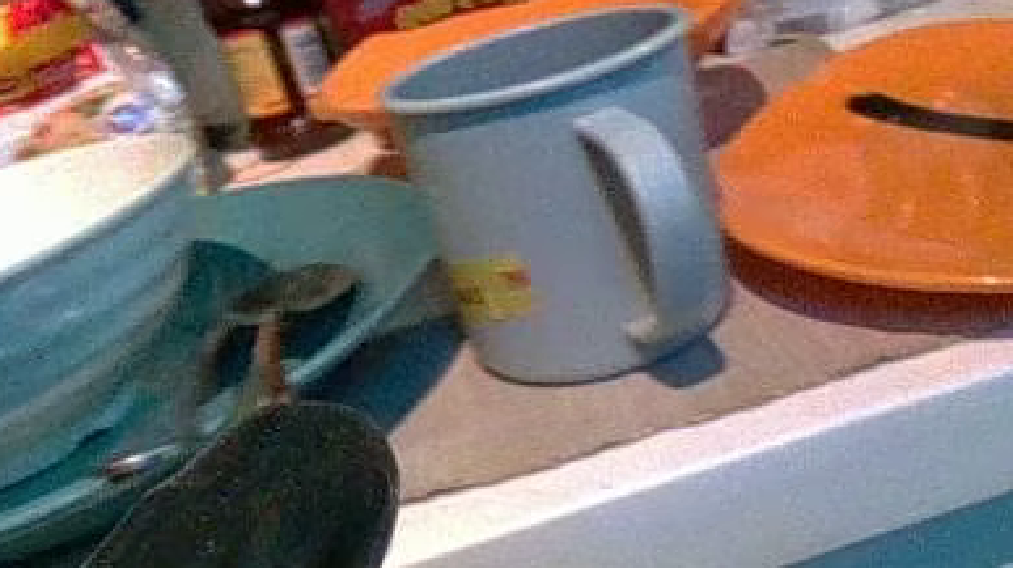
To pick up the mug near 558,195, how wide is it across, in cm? 7.0
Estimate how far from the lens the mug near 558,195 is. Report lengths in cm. 24.5
